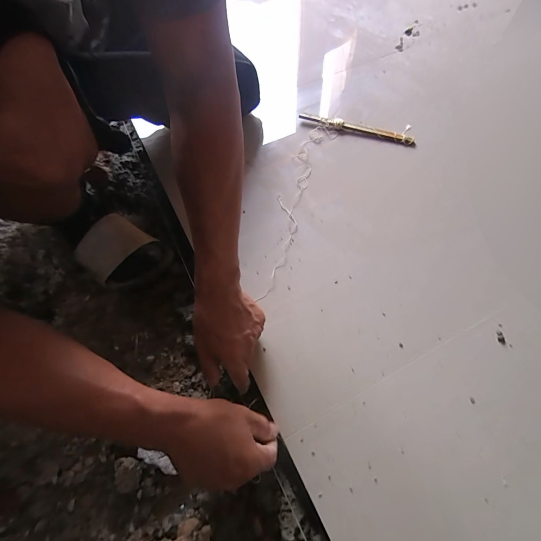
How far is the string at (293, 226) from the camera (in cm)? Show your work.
Opposite edges: (321, 127), (255, 299)
True size ≈ 31.6 cm
Size in pixels = sqrt((321 - 255)^2 + (299 - 127)^2) = 184 px
Focal length ≈ 300 px
Distance from the camera = focal length * true size / size in pixels = 300 * 31.6 / 184 = 51.5 cm
